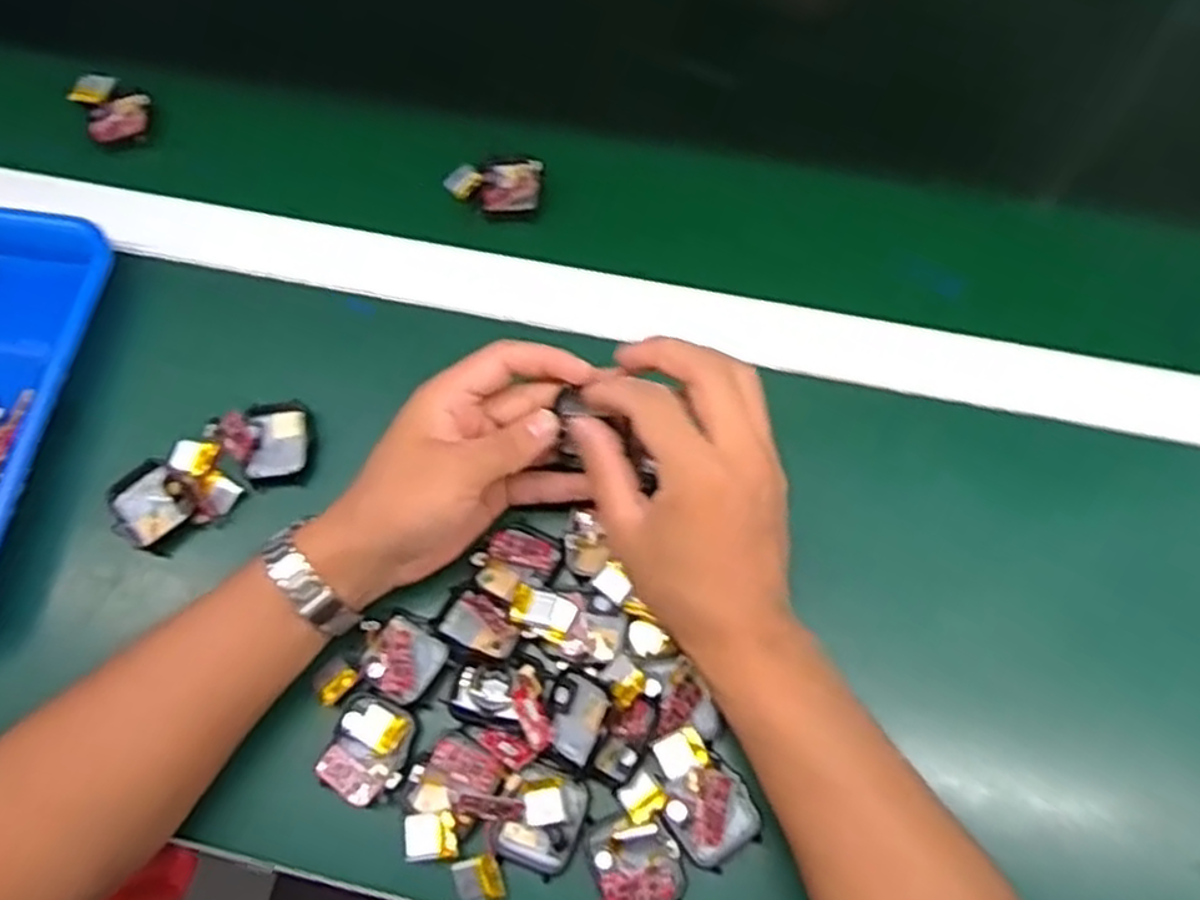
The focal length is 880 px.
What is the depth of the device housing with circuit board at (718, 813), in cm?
39.6
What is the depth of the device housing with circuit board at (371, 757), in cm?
41.5
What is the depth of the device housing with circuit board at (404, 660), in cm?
43.0
